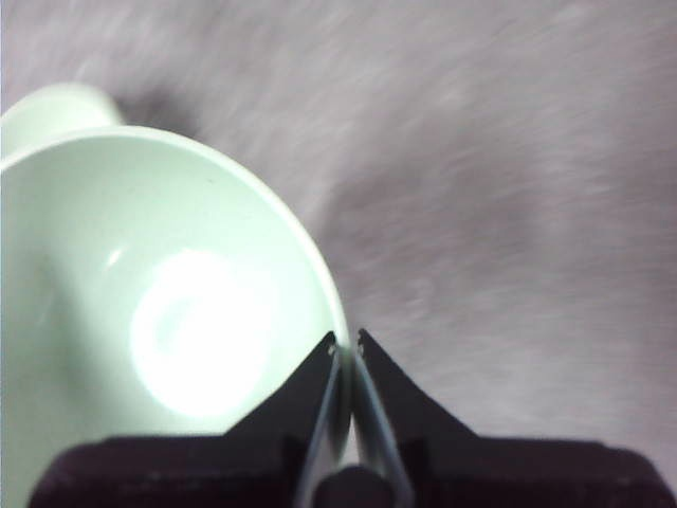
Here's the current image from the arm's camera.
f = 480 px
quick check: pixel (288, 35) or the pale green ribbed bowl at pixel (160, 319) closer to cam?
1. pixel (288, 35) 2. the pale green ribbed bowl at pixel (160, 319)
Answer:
2
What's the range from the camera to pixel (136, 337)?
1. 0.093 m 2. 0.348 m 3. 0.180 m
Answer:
3
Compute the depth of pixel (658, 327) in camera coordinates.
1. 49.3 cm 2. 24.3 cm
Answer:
2
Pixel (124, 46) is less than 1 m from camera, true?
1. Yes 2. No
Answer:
1
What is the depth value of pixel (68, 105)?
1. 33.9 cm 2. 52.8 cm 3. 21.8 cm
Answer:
1
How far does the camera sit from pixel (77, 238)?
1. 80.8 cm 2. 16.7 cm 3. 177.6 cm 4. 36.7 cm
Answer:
2
